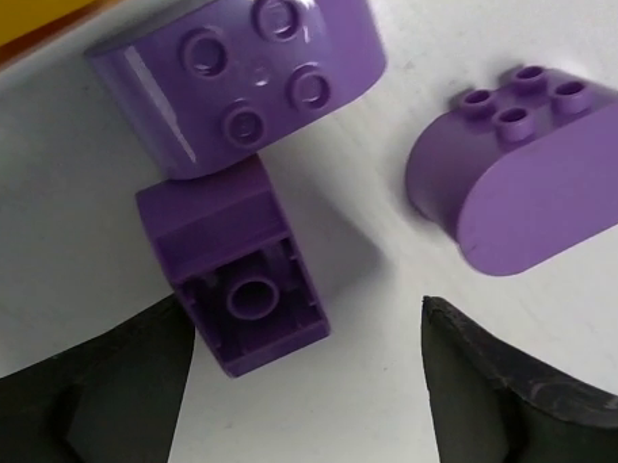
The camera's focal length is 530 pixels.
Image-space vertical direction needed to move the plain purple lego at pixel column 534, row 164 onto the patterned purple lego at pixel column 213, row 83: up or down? up
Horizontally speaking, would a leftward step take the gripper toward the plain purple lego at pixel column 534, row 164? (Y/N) N
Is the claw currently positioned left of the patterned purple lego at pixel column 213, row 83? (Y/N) N
